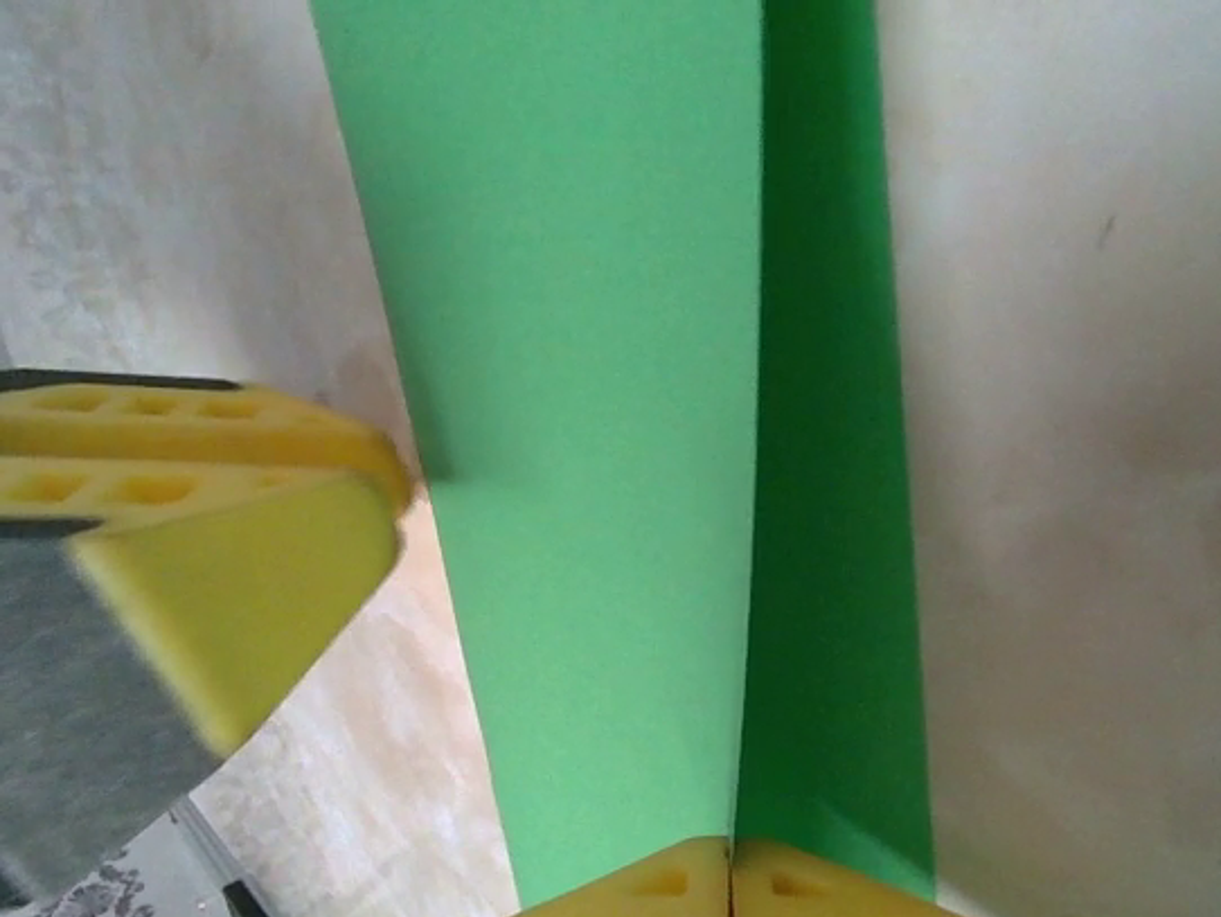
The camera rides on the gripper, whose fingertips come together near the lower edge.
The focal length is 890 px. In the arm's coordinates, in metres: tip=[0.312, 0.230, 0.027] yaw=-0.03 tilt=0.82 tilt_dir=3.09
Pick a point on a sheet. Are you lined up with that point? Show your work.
Sheet: at (609, 449)
Spot straight below the gripper: (824, 815)
Offset right in the image ≈ -0.037 m
Offset up in the image ≈ 0.036 m
Image right, in the arm's axes = (cos(yaw), sin(yaw)) = (cos(-0.03), sin(-0.03)) = (1.000, -0.030)
Image up, in the arm's axes = (-sin(yaw), cos(yaw)) = (0.030, 1.000)
Move = offset right × image right + offset up × image up = -0.037 × (1.000, -0.030) + 0.036 × (0.030, 1.000) = (-0.036, 0.037) m
New position = tip + move = (0.312, 0.230) + (-0.036, 0.037) = (0.276, 0.267) m
Distance to move = √((-0.036)² + 0.037²) = 0.052 m
Lined up (within 0.02 m)? 0.052 ≥ 0.02, so no
